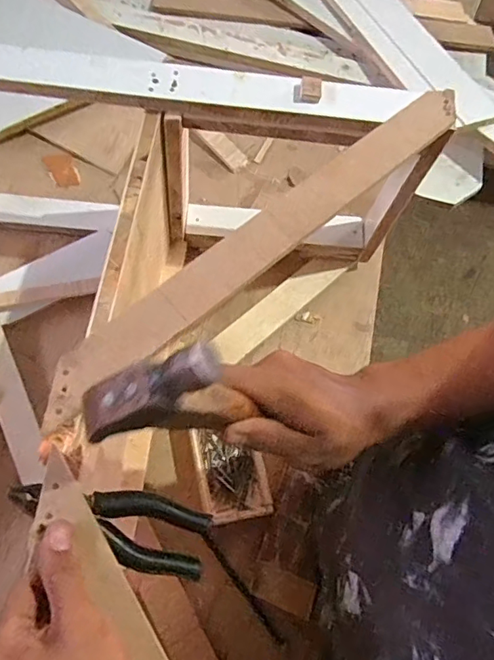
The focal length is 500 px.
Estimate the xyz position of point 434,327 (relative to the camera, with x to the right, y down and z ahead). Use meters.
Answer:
(0.535, -0.012, 1.497)

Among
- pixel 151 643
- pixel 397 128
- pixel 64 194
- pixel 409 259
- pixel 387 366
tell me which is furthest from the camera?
pixel 409 259

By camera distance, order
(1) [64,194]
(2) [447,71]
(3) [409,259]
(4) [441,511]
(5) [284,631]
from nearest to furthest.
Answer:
(4) [441,511], (5) [284,631], (1) [64,194], (2) [447,71], (3) [409,259]

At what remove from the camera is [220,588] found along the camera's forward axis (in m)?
0.581

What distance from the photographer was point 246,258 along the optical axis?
1.382ft

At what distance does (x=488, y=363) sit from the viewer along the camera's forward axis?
0.395 metres

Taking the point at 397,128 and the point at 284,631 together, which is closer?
the point at 397,128

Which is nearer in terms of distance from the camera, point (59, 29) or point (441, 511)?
point (441, 511)

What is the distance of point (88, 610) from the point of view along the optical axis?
287mm

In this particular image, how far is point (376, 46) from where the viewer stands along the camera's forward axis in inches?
33.10

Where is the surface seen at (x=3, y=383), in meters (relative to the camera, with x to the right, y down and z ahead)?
(-0.308, 0.066, 0.615)

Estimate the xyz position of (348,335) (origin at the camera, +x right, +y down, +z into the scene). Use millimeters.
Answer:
(142, 5, 728)

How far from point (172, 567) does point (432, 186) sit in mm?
710

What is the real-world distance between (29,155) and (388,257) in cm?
109.6

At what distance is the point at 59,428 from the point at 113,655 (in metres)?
0.149

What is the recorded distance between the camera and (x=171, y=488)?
2.019 ft

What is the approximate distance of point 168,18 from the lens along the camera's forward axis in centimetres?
86.6

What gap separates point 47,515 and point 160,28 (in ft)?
2.748

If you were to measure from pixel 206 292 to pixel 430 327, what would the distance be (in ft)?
4.011

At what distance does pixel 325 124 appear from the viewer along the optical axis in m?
0.499

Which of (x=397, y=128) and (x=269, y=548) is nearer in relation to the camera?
(x=397, y=128)

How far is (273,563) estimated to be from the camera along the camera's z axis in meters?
0.594

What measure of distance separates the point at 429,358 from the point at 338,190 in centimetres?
16.3
